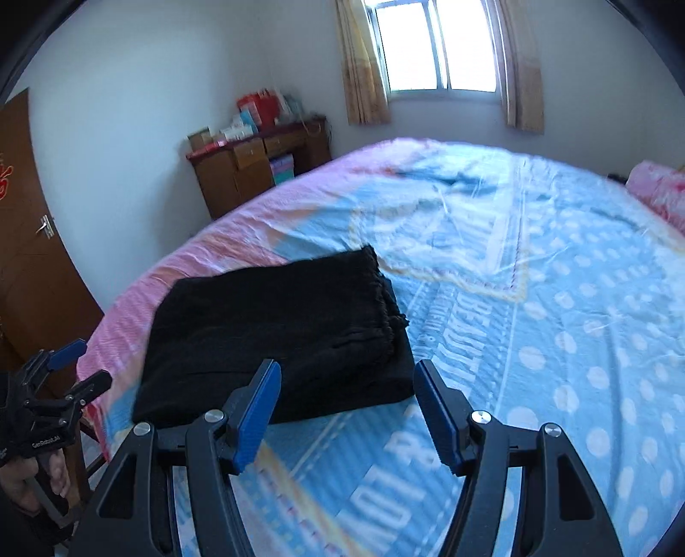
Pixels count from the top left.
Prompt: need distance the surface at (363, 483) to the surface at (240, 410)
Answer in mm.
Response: 133 mm.

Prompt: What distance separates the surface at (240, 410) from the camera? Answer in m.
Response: 0.083 m.

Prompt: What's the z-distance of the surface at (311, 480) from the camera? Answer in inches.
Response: 6.5 in.

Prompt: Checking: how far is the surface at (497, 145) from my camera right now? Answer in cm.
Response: 154.1 cm.

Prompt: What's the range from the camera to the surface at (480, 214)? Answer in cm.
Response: 44.0 cm.

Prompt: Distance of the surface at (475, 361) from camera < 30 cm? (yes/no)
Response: Yes.

